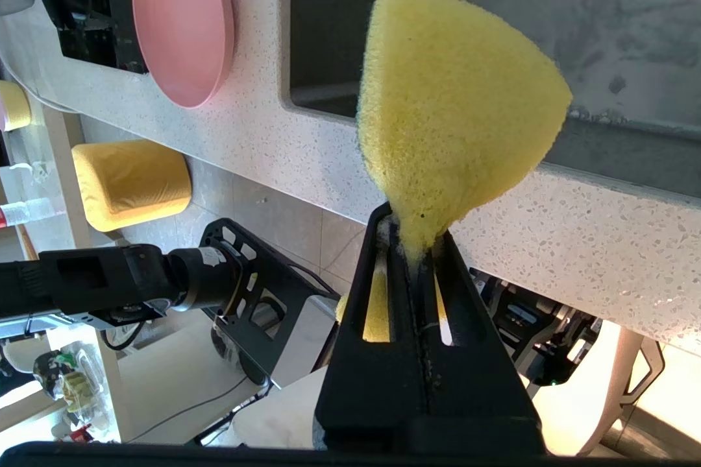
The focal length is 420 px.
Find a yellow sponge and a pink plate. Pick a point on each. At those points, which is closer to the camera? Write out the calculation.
Yellow sponge: at (132, 172), depth ≈ 205.3 cm
Pink plate: at (184, 28), depth ≈ 53.3 cm
Compare the depths: 53.3 < 205.3
Closer to the camera: pink plate
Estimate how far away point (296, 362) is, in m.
0.553
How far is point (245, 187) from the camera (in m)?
2.014
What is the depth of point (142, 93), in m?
0.649
